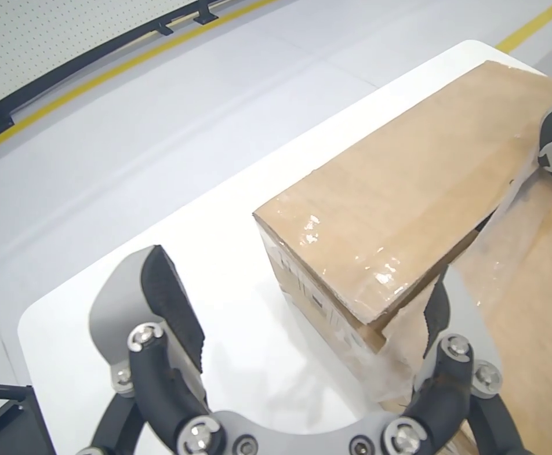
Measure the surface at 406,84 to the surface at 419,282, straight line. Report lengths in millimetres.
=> About 487 mm
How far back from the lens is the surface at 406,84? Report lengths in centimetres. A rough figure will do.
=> About 51 cm
